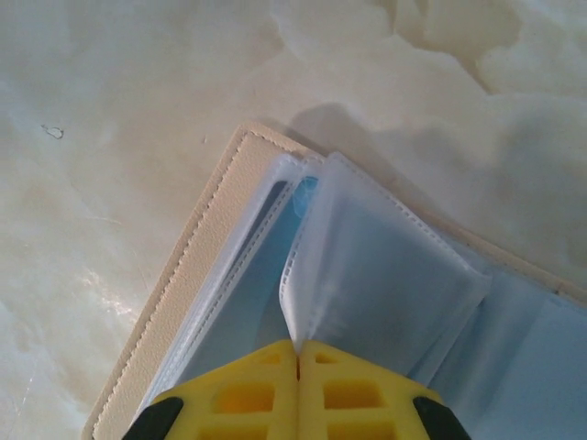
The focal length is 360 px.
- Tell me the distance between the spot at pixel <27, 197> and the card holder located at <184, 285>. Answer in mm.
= 58
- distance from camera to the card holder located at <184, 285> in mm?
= 109
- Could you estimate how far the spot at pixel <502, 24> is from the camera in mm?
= 108
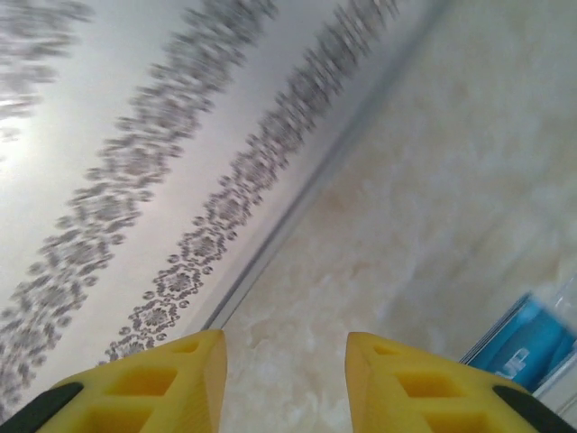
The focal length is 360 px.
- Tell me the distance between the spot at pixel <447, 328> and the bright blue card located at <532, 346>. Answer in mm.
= 122
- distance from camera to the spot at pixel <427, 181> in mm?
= 377
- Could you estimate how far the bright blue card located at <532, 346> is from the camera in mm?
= 197
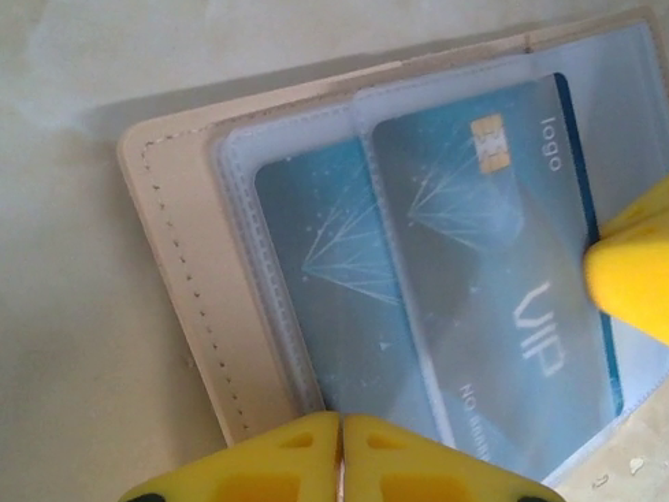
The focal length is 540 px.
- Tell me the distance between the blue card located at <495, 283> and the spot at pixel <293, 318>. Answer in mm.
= 47
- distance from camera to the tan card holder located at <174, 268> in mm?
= 88
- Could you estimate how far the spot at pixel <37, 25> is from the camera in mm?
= 83
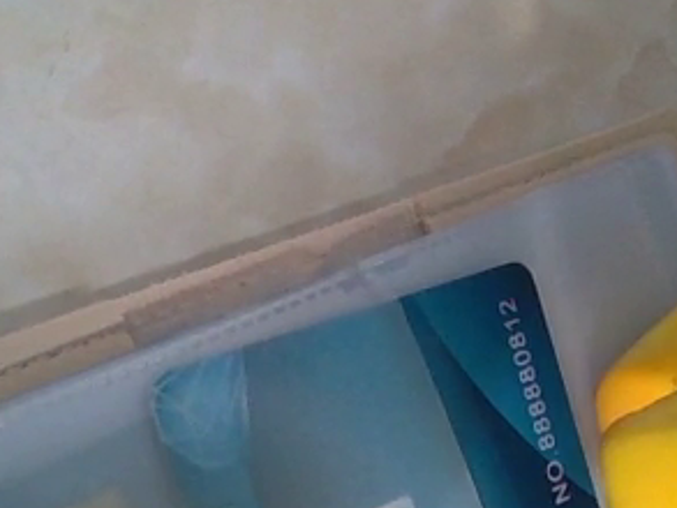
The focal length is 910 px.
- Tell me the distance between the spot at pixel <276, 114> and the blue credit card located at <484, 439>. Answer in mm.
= 49
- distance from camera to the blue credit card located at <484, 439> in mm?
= 113
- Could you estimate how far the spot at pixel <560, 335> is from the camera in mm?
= 130
